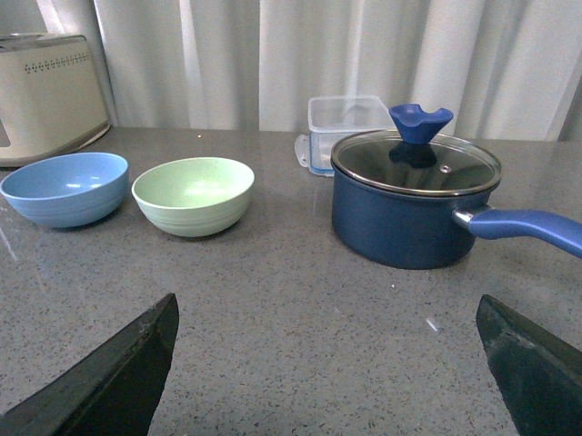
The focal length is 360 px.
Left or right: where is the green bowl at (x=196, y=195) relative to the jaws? left
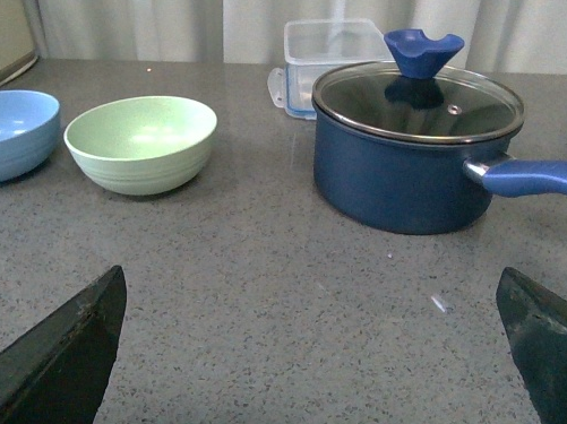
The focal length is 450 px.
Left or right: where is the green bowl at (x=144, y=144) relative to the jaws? left
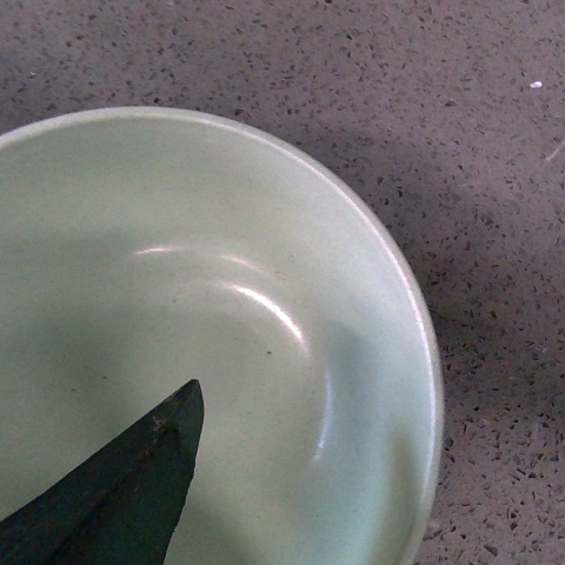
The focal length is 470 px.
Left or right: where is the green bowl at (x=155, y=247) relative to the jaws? left
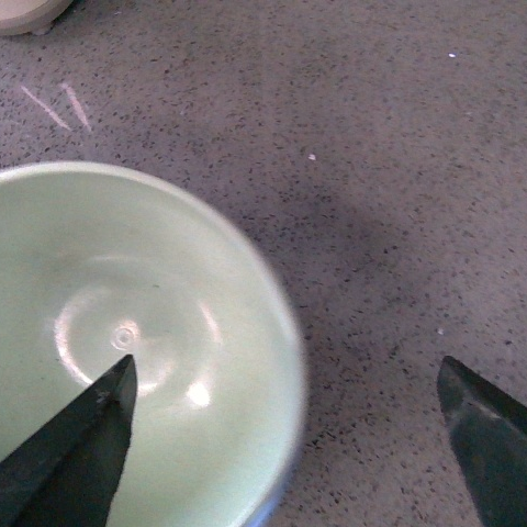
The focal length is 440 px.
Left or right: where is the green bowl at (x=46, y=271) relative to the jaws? left
